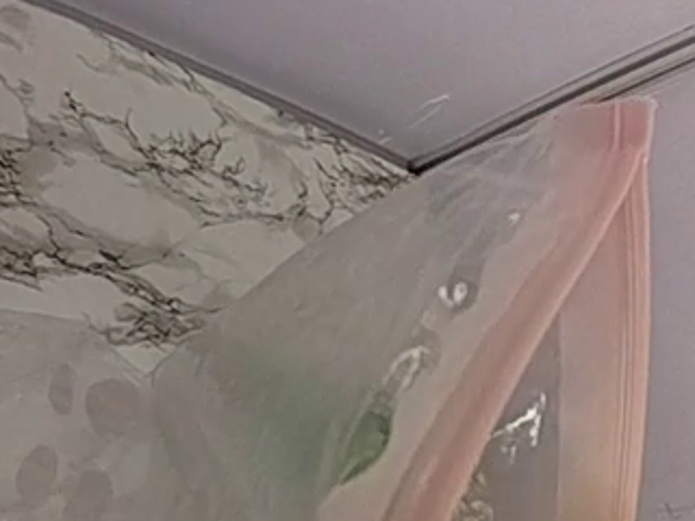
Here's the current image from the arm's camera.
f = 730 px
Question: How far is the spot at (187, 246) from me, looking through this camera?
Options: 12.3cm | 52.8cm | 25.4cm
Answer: 52.8cm

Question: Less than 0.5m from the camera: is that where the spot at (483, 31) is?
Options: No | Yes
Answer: No

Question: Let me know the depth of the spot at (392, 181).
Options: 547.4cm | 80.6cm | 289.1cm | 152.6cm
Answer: 80.6cm

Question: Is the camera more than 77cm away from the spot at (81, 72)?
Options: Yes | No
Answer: No

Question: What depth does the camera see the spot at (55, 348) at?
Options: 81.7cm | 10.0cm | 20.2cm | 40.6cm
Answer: 40.6cm

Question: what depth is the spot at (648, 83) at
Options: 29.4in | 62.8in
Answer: 29.4in

